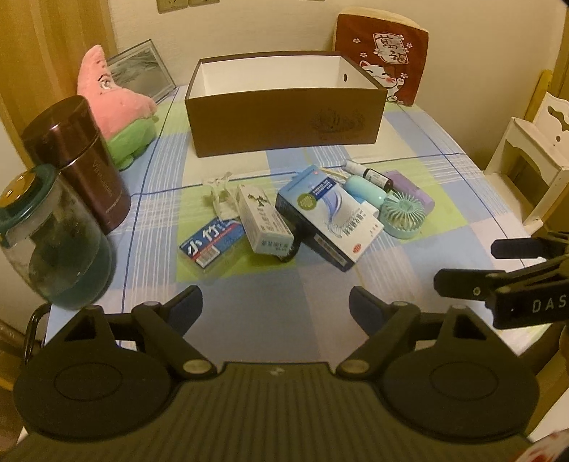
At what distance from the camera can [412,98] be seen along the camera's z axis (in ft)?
1.940

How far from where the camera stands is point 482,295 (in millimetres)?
123

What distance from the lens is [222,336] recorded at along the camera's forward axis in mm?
267

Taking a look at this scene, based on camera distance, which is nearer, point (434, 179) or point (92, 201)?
point (92, 201)

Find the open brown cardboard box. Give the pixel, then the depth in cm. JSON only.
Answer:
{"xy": [283, 121], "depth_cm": 42.5}

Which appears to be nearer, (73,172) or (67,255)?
(67,255)

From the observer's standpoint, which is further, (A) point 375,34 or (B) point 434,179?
(A) point 375,34

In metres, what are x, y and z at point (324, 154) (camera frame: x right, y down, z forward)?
(0.071, -0.136, 0.465)

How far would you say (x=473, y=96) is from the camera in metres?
0.890

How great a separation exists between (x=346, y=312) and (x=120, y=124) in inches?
17.48

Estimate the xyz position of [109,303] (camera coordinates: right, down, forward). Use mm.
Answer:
(-217, 92, 277)

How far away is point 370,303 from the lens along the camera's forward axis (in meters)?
0.115

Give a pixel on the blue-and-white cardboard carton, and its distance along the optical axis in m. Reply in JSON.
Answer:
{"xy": [328, 216], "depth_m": 0.302}

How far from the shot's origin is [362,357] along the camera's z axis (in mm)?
65

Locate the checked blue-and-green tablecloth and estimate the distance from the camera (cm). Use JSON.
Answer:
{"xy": [269, 303], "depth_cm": 29.3}

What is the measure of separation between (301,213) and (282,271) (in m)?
0.074

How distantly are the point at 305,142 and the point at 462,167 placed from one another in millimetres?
336

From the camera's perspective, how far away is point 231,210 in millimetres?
336

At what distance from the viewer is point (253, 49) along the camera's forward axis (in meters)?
0.643

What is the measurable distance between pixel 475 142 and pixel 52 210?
162.4cm
